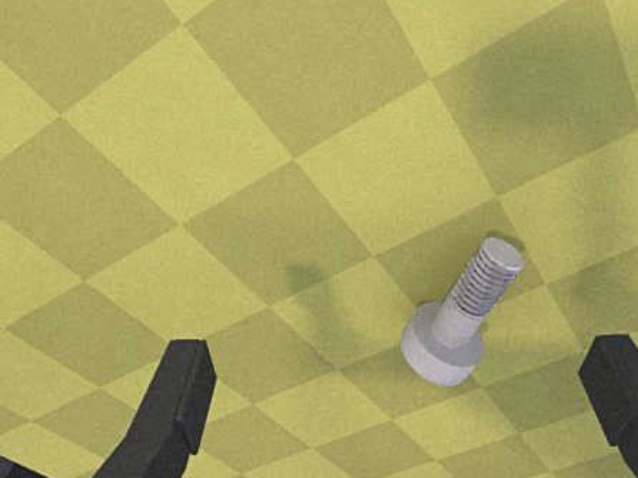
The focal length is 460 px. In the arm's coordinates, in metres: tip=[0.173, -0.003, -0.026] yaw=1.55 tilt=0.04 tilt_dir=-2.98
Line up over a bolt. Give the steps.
Bolt: pixel (459, 316)
Going straight down, the gripper lands at: (388, 230)
Gap right in the image ≈ 0.024 m
Gap up in the image ≈ -0.021 m
Image right, in the arm's axes = (cos(yaw), sin(yaw)) = (cos(1.55), sin(1.55)) = (0.021, 1.000)
Image up, in the arm's axes = (-sin(yaw), cos(yaw)) = (-1.000, 0.021)
Move = gap right · image right + gap up · image up = 0.024 · (0.021, 1.000) + (-0.021) · (-1.000, 0.021) = (0.022, 0.024) m
Goal = tip + move = (0.173, -0.003) + (0.022, 0.024) = (0.195, 0.021) m
Distance to move = √(0.022² + 0.024²) = 0.033 m
Lined up before the move (within 0.02 m)? 0.033 ≥ 0.02, so no
